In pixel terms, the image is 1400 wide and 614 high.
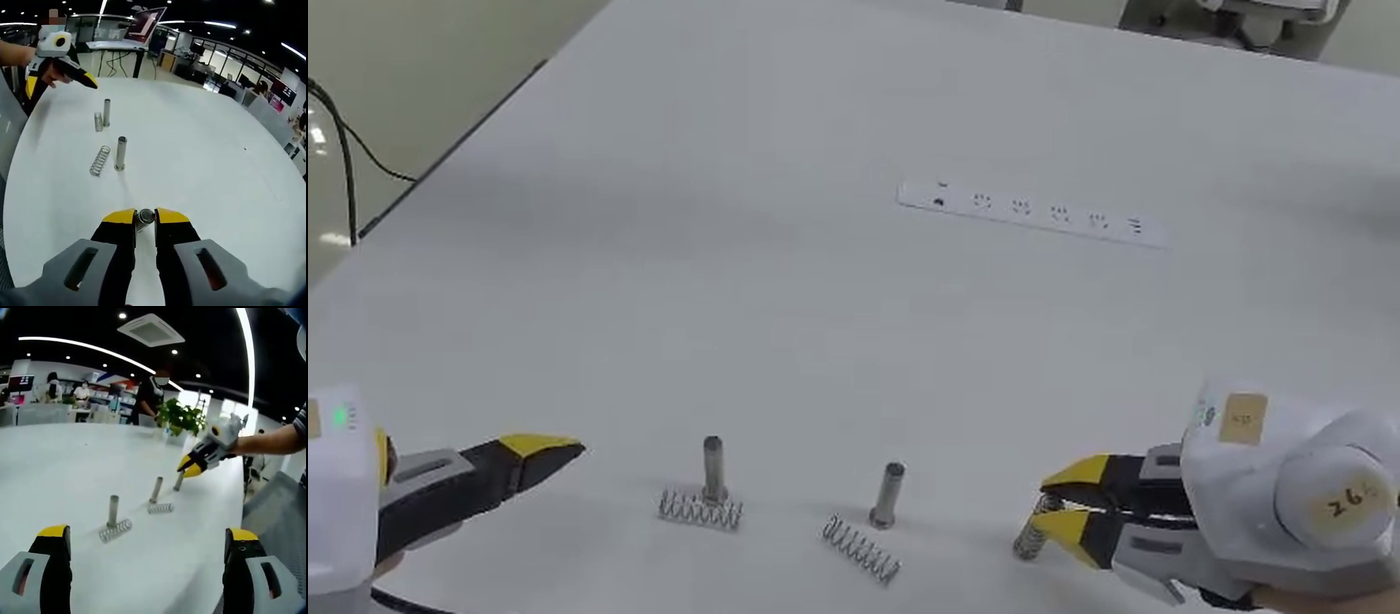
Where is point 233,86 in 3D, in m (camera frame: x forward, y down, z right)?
(3.372, -2.087, 2.625)

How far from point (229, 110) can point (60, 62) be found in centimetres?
73.1

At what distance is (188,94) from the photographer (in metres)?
0.579

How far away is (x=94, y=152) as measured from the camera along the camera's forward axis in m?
0.210

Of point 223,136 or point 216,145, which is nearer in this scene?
point 216,145

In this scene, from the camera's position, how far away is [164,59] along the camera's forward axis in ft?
12.399

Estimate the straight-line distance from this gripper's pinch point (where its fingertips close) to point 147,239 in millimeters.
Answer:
46

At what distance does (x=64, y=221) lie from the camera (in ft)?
0.401

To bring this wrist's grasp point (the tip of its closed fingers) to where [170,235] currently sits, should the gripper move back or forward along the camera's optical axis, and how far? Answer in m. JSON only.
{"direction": "back", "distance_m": 0.058}

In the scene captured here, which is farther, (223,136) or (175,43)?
(175,43)

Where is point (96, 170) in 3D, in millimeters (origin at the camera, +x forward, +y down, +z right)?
(185, 27, -82)

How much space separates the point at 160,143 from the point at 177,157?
0.044 meters

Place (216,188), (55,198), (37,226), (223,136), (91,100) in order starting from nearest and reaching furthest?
(37,226) < (55,198) < (216,188) < (91,100) < (223,136)

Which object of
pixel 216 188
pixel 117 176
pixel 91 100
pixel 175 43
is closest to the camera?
pixel 117 176

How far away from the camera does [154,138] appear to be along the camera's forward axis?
10.82 inches

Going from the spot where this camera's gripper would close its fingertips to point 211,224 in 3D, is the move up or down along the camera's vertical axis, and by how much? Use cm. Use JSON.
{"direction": "down", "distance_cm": 4.6}

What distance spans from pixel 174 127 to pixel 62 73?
1.008ft

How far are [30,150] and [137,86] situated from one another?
0.436 meters

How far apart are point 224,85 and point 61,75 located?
458.0 cm

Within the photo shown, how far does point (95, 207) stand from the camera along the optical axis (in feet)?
0.491

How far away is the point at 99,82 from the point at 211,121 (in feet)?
1.432

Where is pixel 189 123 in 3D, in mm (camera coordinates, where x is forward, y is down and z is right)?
(366, -83, 104)

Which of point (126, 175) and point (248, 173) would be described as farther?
point (248, 173)

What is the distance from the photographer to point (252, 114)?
0.868 metres

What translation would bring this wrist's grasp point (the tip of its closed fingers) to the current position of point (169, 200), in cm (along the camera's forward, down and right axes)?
(5.9, 0.8, 3.2)

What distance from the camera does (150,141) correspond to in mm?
266

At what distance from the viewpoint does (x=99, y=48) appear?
0.390 m
